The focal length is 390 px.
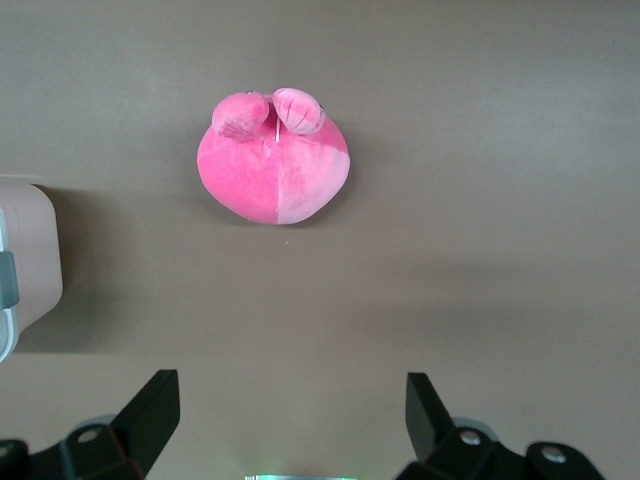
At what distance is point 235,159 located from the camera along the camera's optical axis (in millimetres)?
429

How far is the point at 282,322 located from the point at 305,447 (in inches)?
9.04

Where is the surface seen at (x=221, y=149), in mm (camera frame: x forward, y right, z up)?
(436, -114, 104)

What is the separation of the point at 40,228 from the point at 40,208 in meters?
0.029

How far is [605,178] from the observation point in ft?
1.906

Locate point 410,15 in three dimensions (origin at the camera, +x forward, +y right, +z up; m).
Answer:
(0.525, 0.120, 0.309)

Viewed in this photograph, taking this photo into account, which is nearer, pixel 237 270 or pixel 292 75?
pixel 292 75

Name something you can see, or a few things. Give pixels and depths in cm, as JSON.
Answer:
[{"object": "toy", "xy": [275, 161], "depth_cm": 41.8}]

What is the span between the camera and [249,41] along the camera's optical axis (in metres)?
0.523

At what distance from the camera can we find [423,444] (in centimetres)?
13.2

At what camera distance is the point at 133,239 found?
570mm

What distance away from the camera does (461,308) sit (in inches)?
24.12

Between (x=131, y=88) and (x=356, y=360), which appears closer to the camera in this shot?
(x=131, y=88)

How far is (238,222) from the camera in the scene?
1.874 ft

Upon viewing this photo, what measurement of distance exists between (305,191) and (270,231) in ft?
0.469

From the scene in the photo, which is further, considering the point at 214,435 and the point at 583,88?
the point at 214,435

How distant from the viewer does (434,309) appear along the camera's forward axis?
61.1 centimetres

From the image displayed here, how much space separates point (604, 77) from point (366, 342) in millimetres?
524
